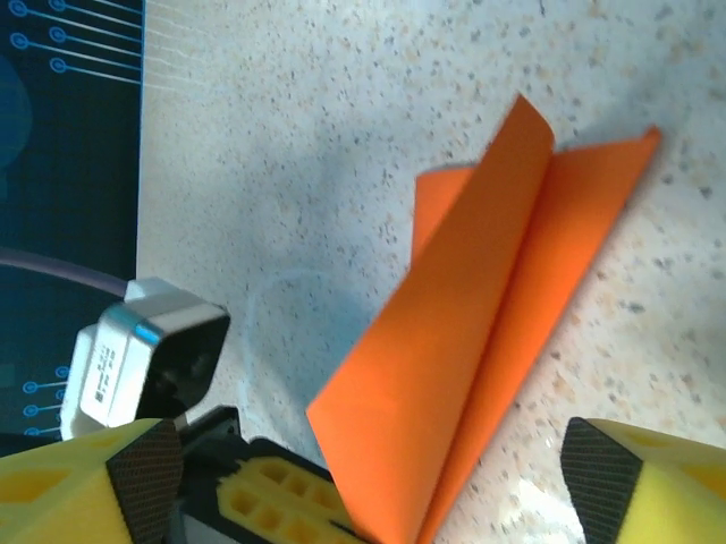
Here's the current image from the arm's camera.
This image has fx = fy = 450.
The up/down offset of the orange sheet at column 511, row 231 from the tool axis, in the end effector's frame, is 31 mm up.
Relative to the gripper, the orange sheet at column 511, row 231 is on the right.
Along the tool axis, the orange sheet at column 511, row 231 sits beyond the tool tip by 43 mm.
